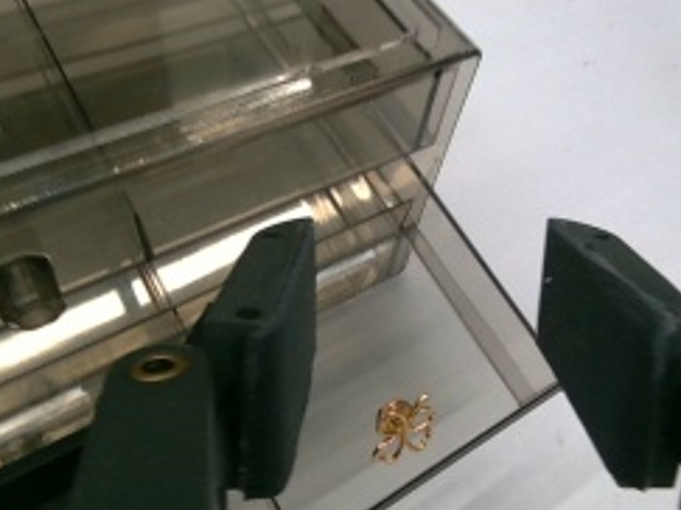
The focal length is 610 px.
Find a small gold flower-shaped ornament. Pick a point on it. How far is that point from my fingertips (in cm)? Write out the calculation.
Where the fingertips would meet: at (441, 304), depth ~ 11.4 cm
Small gold flower-shaped ornament: at (404, 418), depth ~ 15.8 cm
Forward = object depth - fingertip depth = 15.8 - 11.4 = 4.4 cm
Right of the fingertips ~ -0.6 cm
Down from the fingertips ~ 3.3 cm
Distance = sqrt(forward**2 + right**2 + down**2) = sqrt(4.4**2 + (-0.6)**2 + 3.3**2) = 5.5 cm
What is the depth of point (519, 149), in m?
0.265
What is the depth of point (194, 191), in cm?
12.3
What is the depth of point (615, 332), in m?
0.088
